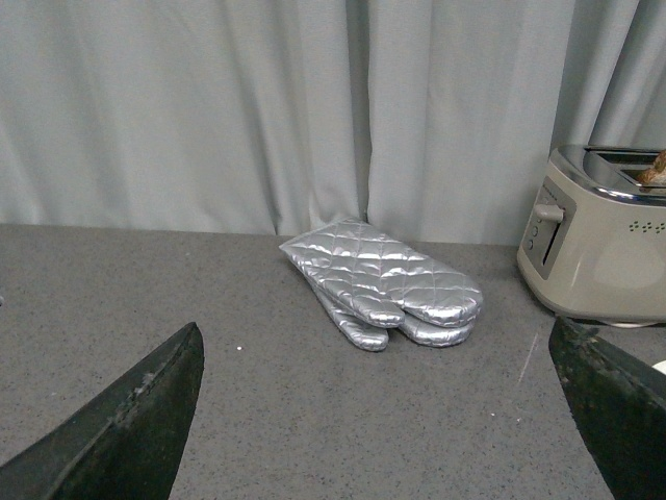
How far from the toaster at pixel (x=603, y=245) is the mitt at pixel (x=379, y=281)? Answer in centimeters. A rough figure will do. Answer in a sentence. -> It's about 27 centimeters.
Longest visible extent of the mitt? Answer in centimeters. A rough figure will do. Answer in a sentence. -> It comes to about 29 centimeters.
